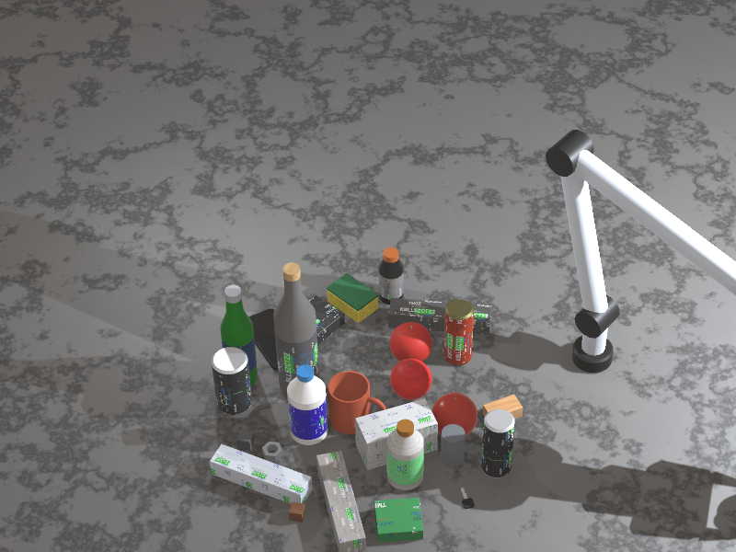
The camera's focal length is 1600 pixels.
Kindly provide the distance between point (404,383) and the bottle seen at (405,456).
(A) 1.2 feet
(B) 0.7 feet
(B)
Guess how far the cylinder seen at (453,445) is from the lens.
(A) 9.2 feet
(B) 34.8 feet
(C) 17.9 feet
(A)
Which of these is closer to the viewer: the can seen at (458,332) or point (362,125)?
(A) point (362,125)
(B) the can seen at (458,332)
(B)
Need to know the nearer one: point (509,185) or the bottle seen at (405,456).
(A) the bottle seen at (405,456)
(B) point (509,185)
(A)
Determine the distance from the sponge seen at (352,297) to the can seen at (458,332).
(A) 1.4 feet
(B) 2.4 feet
(C) 0.5 feet
(D) 0.8 feet
(D)
Compute the depth of the sponge seen at (352,297) in camera coordinates.
(A) 16.4 feet
(B) 10.2 feet
(C) 6.3 feet
(D) 26.5 feet
(B)
What is the depth value of point (232,365)?
(A) 4.6 feet
(B) 2.3 feet
(C) 9.4 feet
(D) 19.2 feet
(C)
Give me the depth of point (404,383).
(A) 19.6 feet
(B) 9.6 feet
(B)
